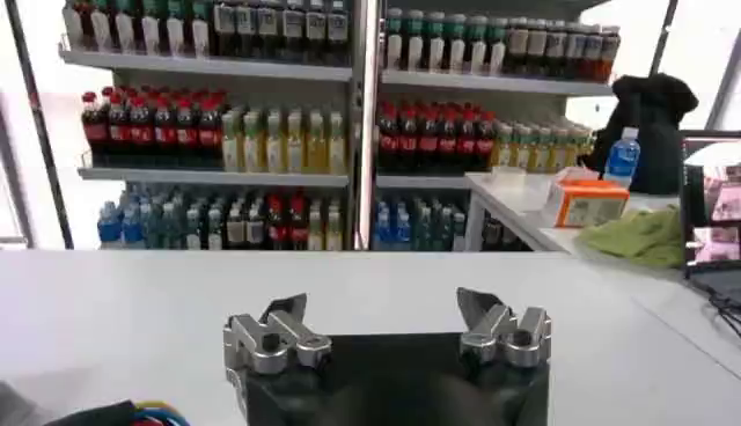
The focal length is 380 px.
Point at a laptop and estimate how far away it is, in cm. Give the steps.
Pixel: (711, 148)
Opposite edges: (710, 131), (710, 293)
Apparent size = 293 - 131 = 162 px
True size ≈ 27.5 cm
Distance from the camera = focal length × true size / apparent size = 380 × 27.5 / 162 = 64.5 cm
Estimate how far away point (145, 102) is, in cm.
125.0
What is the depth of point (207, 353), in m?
0.403
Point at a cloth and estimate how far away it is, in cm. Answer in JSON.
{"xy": [642, 237], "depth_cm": 68.7}
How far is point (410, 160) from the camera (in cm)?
139.7
